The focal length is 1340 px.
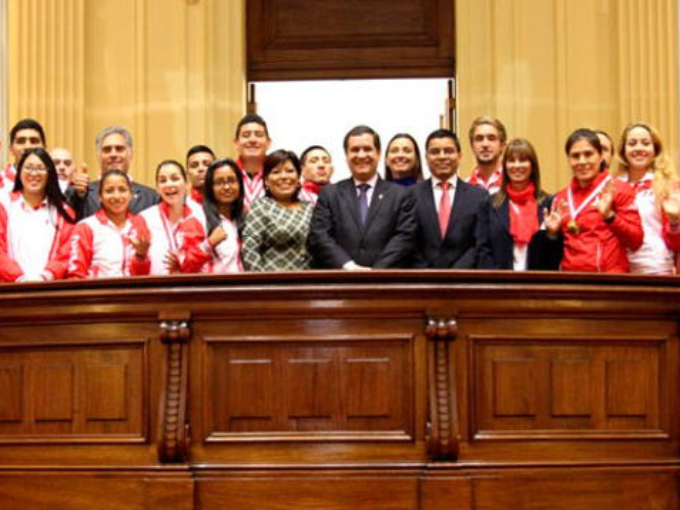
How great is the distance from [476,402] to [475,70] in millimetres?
6453

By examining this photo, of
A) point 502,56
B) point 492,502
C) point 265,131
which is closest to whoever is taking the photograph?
point 492,502

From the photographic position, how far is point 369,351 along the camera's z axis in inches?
225

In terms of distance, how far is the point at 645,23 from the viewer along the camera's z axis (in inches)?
448

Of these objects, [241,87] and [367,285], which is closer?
[367,285]

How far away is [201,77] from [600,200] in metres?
5.85

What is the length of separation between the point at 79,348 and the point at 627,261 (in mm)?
2758

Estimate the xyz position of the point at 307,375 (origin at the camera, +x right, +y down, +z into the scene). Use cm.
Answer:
(-14, 51, 571)

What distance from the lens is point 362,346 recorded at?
5.72 meters

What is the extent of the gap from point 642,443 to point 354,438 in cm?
126

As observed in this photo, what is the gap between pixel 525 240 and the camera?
686cm

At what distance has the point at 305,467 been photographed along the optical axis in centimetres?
563

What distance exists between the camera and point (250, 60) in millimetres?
12082

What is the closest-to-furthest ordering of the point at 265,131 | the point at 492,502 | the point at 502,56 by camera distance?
the point at 492,502 < the point at 265,131 < the point at 502,56

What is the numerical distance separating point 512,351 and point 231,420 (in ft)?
4.08

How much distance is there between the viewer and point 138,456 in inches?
227

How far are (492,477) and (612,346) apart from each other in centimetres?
79

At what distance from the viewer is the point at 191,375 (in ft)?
18.9

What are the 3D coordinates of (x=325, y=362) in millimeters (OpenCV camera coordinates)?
(-61, 459, 5713)

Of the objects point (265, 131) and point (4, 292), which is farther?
point (265, 131)

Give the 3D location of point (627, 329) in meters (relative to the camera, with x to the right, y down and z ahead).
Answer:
(1.26, 0.33, 5.84)

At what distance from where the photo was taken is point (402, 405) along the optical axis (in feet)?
18.7

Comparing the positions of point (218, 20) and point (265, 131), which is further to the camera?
point (218, 20)
